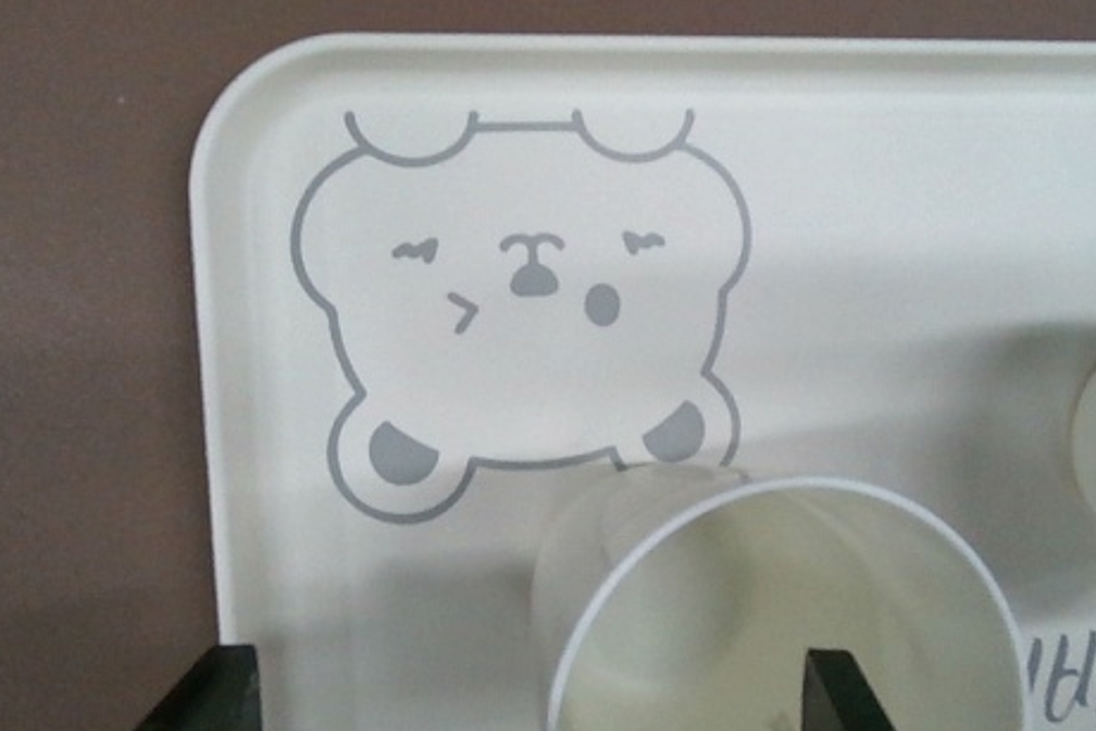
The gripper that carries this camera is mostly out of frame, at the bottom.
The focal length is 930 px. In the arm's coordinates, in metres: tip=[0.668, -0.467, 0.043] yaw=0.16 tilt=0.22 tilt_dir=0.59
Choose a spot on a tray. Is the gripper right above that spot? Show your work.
Tray: at (863, 258)
Spot straight below the gripper: (530, 699)
Offset right in the picture ≈ 0.087 m
Offset up in the picture ≈ 0.083 m
Picture right, in the arm's axes = (cos(yaw), sin(yaw)) = (cos(0.16), sin(0.16)) = (0.987, 0.159)
Picture up, in the arm's axes = (-sin(yaw), cos(yaw)) = (-0.159, 0.987)
Move = offset right * picture right + offset up * picture up = 0.087 * (0.987, 0.159) + 0.083 * (-0.159, 0.987) = (0.073, 0.096) m
New position = tip + move = (0.668, -0.467) + (0.073, 0.096) = (0.741, -0.371) m
Distance to move = sqrt(0.073^2 + 0.096^2) = 0.121 m
Lined up (within 0.02 m)? 0.121 >= 0.02, so no
